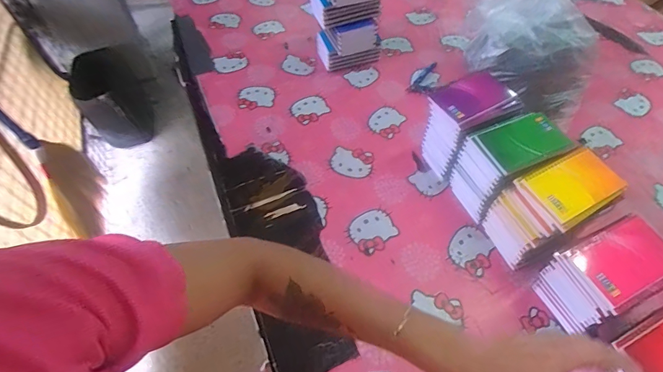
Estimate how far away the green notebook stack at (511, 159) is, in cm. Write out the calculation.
Edge pixels: (454, 195), (549, 120)
Actual span across the line of sight ≈ 20.2 cm
Apparent span = √((549 - 454)² + (195 - 120)²) = 121 px
Focal length ≈ 400 px
Distance = focal length · actual span / apparent span = 400 · 20.2 / 121 = 66.8 cm
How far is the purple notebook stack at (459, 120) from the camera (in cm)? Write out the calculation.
Edge pixels: (424, 162), (507, 87)
Actual span across the line of sight ≈ 20.1 cm
Apparent span = √((507 - 424)² + (162 - 87)²) = 112 px
Distance = focal length · actual span / apparent span = 400 · 20.1 / 112 = 71.8 cm
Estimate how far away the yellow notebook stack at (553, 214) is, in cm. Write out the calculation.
Edge pixels: (491, 241), (604, 162)
Actual span across the line of sight ≈ 21.3 cm
Apparent span = √((604 - 491)² + (241 - 162)²) = 138 px
Distance = focal length · actual span / apparent span = 400 · 21.3 / 138 = 61.7 cm
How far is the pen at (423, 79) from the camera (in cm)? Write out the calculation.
Edge pixels: (407, 90), (439, 75)
Actual span across the line of sight ≈ 8.0 cm
Apparent span = √((439 - 407)² + (90 - 75)²) = 35 px
Distance = focal length · actual span / apparent span = 400 · 8.0 / 35 = 91.4 cm
